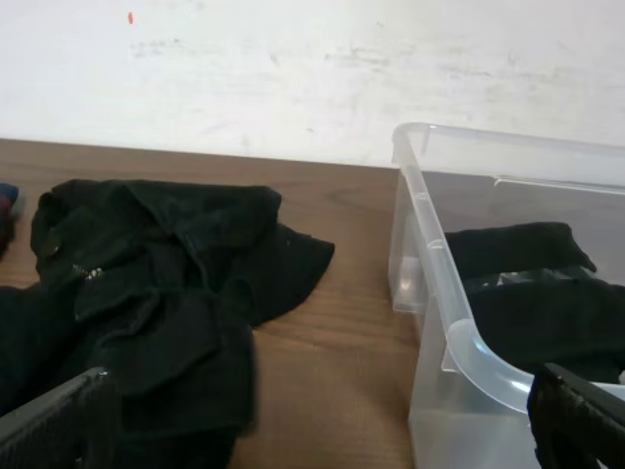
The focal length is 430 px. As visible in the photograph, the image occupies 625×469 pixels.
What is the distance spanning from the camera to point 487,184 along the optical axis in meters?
0.371

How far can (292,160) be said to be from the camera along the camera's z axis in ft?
2.021

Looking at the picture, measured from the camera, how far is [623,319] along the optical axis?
0.275 metres

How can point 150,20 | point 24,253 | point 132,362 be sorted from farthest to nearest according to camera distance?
point 150,20, point 24,253, point 132,362

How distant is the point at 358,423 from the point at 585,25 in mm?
550

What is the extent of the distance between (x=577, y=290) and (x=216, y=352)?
251 mm

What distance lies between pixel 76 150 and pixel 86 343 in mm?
409

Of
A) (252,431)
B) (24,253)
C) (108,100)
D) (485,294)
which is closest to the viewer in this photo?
(252,431)

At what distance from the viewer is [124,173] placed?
53.9 cm

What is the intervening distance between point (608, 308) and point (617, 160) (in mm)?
151

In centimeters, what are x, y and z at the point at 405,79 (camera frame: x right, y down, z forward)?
(12.1, -20.2, 55.9)

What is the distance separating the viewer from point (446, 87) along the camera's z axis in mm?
564

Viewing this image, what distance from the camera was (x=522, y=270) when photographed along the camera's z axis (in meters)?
0.331

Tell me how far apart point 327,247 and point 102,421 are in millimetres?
331

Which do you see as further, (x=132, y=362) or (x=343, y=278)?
(x=343, y=278)

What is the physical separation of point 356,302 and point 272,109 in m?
0.319

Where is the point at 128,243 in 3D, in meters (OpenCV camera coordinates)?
(-0.129, 0.007, 0.303)

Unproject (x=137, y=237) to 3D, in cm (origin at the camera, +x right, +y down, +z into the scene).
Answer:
(-12.5, 0.2, 30.8)

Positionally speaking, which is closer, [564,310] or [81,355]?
[81,355]

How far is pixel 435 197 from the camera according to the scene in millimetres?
379

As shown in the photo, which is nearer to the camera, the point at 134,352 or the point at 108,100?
the point at 134,352

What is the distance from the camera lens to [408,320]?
361 mm

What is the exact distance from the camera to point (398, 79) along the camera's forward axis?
1.833 ft
